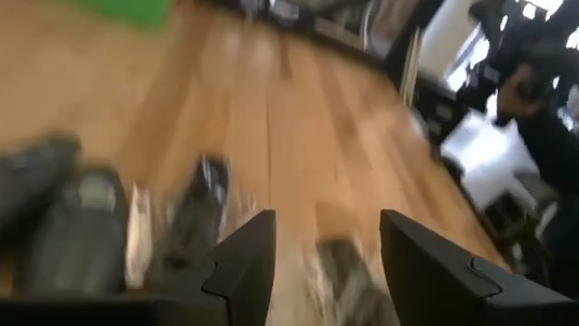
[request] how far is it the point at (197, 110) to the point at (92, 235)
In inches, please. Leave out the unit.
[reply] 8.0
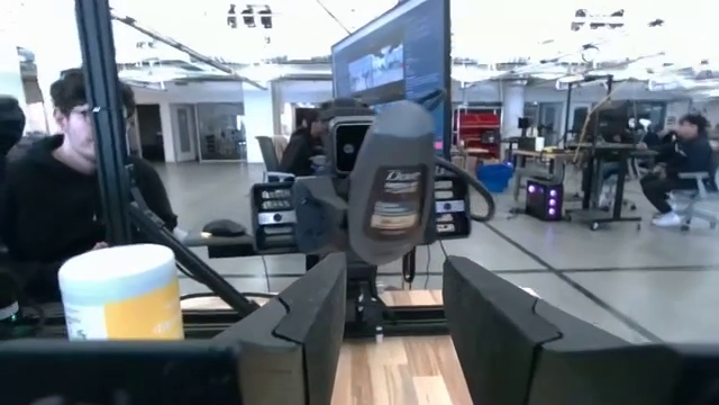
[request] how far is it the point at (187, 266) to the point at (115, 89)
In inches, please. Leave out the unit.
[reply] 11.4
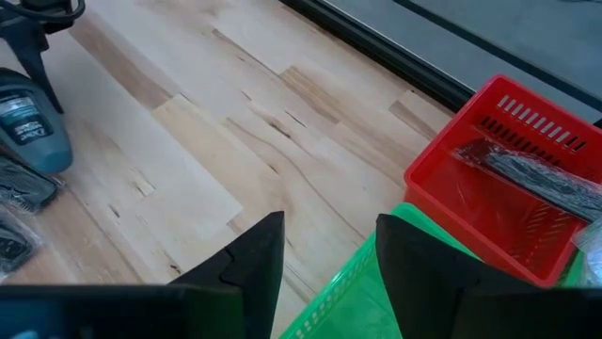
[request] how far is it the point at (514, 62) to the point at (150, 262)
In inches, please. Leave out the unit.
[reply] 75.9
